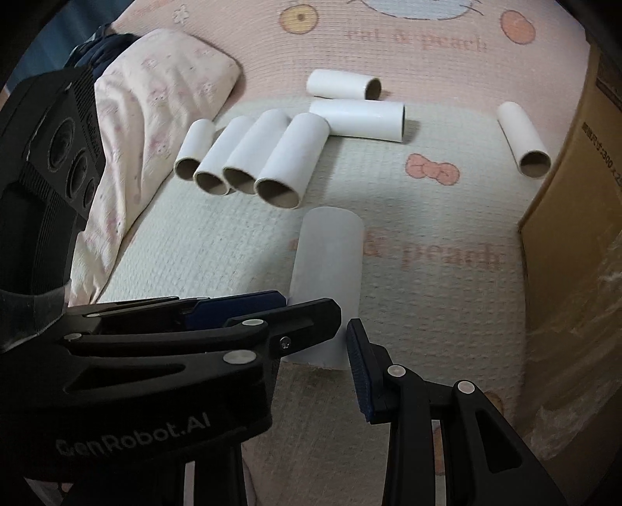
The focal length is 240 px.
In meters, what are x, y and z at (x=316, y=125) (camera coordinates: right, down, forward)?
(0.004, -0.129, 0.202)

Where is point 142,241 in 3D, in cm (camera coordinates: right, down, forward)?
(-21.2, -2.5, 24.4)

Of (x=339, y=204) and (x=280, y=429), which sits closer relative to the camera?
(x=280, y=429)

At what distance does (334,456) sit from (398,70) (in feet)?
1.45

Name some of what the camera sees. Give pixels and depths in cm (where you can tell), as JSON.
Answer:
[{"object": "box", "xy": [575, 233]}, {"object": "pink pillow", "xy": [155, 97], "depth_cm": 24.2}]

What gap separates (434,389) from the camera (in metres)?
0.07

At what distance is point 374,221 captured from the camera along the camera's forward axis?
0.568ft

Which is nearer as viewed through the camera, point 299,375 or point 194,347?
point 194,347

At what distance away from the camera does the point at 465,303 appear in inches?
5.09

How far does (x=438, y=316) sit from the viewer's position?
13.2 cm

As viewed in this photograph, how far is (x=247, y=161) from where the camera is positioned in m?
0.20

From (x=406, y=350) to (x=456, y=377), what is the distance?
0.04 meters

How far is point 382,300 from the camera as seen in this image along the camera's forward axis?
146 millimetres

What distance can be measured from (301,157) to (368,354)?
16.5 centimetres

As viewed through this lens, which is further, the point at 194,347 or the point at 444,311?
the point at 444,311

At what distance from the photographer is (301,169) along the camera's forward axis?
18.8cm

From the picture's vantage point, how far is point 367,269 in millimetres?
158
